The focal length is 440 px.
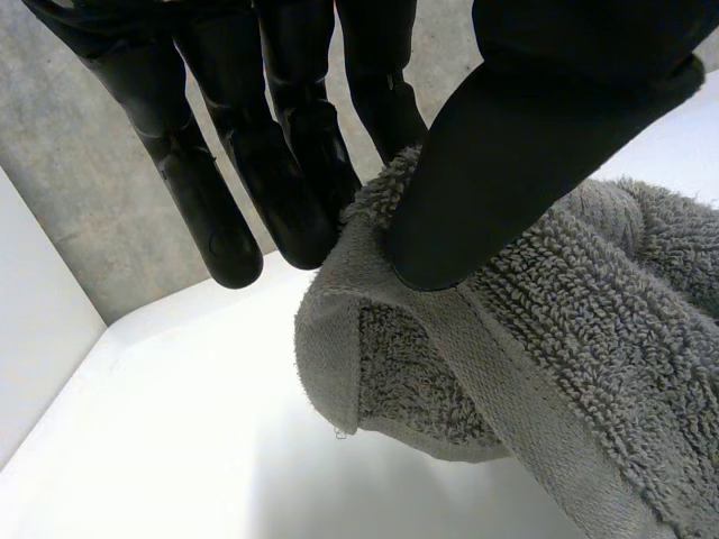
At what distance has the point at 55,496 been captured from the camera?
31.1 centimetres

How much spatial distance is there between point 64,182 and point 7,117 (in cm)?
9.9

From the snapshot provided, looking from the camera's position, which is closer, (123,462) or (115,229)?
(123,462)

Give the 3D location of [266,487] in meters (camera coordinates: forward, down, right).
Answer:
(0.247, 0.121, -0.053)

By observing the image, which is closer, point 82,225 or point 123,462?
point 123,462

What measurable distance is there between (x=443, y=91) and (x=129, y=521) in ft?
2.172

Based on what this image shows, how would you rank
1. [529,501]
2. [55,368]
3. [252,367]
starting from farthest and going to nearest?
[55,368]
[252,367]
[529,501]

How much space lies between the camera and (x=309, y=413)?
29.2 centimetres

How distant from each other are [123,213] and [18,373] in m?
0.263

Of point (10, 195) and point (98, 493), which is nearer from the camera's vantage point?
point (98, 493)

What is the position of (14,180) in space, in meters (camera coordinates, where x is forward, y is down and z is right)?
(0.595, -0.127, -0.472)

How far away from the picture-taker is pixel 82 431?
38.2 cm

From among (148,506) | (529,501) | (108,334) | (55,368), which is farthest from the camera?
(108,334)

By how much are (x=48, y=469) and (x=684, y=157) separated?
0.660m

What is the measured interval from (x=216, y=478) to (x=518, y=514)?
17.7 cm

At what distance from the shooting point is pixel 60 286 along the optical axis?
59.6 centimetres

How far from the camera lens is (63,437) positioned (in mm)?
388

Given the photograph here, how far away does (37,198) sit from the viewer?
0.608m

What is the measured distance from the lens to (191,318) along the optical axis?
21.60 inches

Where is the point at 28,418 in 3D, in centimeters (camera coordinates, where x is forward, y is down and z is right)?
(44.3, 14.7, -33.7)

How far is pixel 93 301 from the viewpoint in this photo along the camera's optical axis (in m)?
0.665

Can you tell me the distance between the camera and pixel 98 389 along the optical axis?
1.482ft

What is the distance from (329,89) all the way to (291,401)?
494mm
